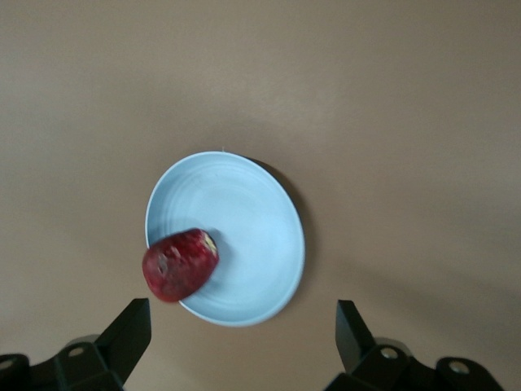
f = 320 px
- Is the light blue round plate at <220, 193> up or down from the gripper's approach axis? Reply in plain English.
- In the gripper's frame, pointing straight at the light blue round plate at <220, 193> requires the gripper to move up.
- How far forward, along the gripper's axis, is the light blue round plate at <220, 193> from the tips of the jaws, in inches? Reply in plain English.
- Only counting the approach direction, the light blue round plate at <220, 193> is forward of the fingertip plane by 8.2 inches.
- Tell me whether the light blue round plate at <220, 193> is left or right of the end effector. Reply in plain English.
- For alignment with the light blue round plate at <220, 193>, the direction of travel is left.
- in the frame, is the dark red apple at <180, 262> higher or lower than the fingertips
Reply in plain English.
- The dark red apple at <180, 262> is higher in the frame.
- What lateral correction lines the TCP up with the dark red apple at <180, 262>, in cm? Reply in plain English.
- Lining my fingers up with the dark red apple at <180, 262> takes a sideways move of 7.7 centimeters left.
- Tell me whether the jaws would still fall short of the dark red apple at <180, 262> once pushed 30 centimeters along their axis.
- No
